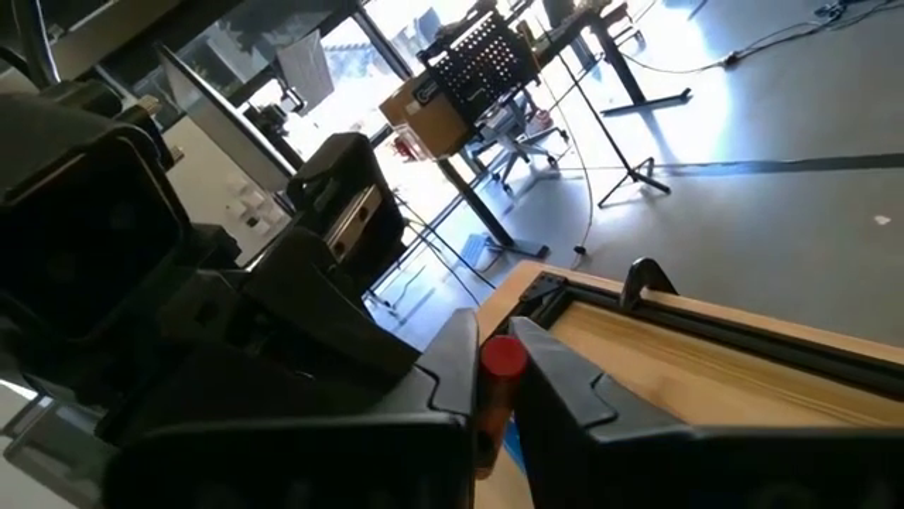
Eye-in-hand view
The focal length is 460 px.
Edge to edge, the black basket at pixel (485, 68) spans 0.41 m.
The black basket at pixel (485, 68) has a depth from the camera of 2.05 m.
